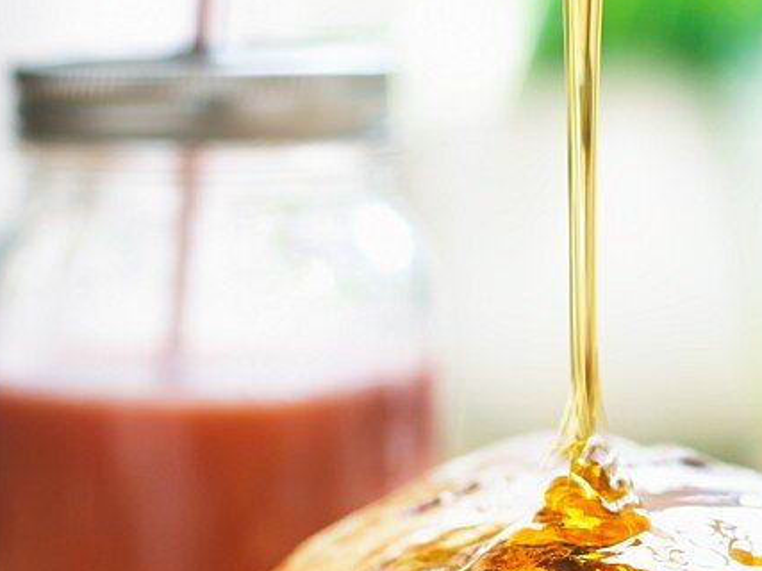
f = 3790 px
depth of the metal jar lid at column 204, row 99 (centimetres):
70
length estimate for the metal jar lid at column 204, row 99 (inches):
3
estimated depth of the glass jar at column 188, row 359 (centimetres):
72
